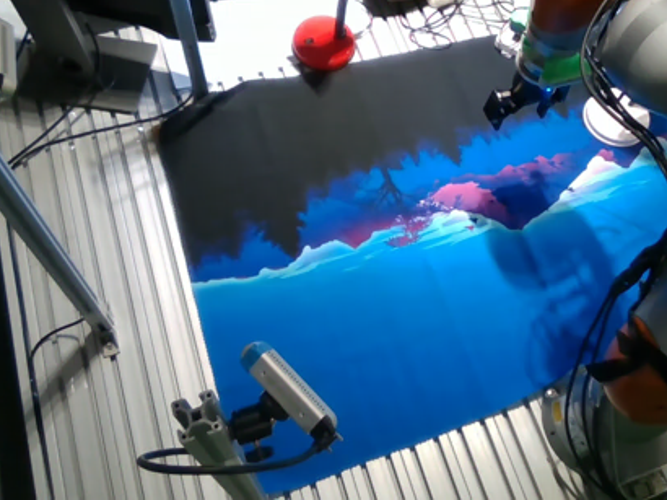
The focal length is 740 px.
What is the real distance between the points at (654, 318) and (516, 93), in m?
0.471
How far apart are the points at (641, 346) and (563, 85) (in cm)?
50.7
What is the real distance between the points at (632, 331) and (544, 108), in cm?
50.5
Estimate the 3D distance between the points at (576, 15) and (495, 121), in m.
0.324
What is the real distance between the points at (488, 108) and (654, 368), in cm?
54.0
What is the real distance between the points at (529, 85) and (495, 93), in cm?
6.5
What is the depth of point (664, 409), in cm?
94.5
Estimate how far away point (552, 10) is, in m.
1.015
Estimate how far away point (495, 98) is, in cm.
124.0
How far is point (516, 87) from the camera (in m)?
1.225
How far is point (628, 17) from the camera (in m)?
0.870
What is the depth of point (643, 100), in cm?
86.9
